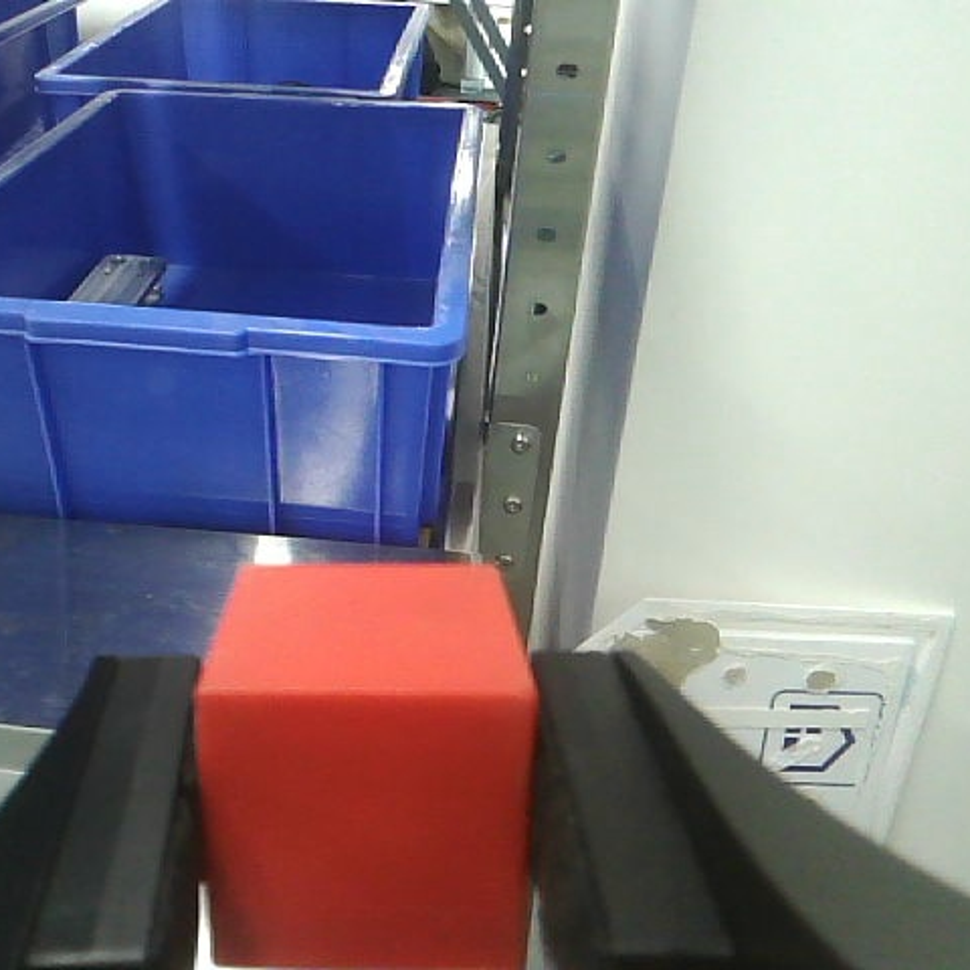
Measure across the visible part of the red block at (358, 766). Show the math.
Real size ≈ 3.1 cm
Edges: (198, 765), (529, 768)
Size in pixels = sqrt((529 - 198)^2 + (768 - 765)^2) = 331 px
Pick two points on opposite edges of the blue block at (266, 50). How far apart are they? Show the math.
Real size ≈ 37.8 cm
Edges: (58, 61), (421, 42)
Size in pixels = sqrt((421 - 58)^2 + (61 - 42)^2) = 363 px
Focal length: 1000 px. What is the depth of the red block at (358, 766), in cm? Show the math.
Depth = focal length * real size / size in pixels = 1000 * 3.1 / 331 = 9.4 cm
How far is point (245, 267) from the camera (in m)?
0.993
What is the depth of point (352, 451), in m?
0.581
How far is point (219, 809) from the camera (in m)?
0.094
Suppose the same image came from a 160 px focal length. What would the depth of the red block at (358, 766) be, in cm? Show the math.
Depth = focal length * real size / size in pixels = 160 * 3.1 / 331 = 1.5 cm
